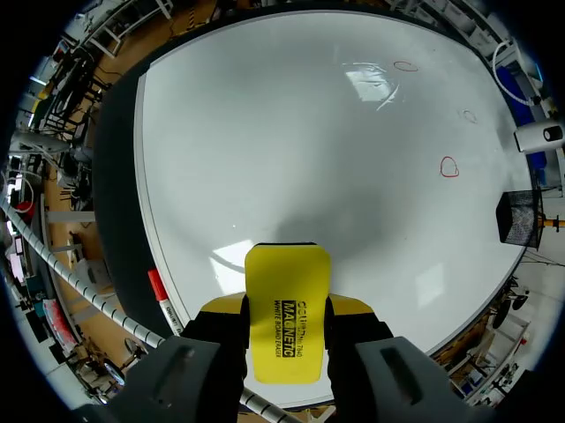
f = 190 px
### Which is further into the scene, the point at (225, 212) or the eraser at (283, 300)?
the point at (225, 212)

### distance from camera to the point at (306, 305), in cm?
9.3cm

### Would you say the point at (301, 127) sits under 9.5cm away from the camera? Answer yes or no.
no

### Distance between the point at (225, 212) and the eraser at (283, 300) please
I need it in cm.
10.2cm

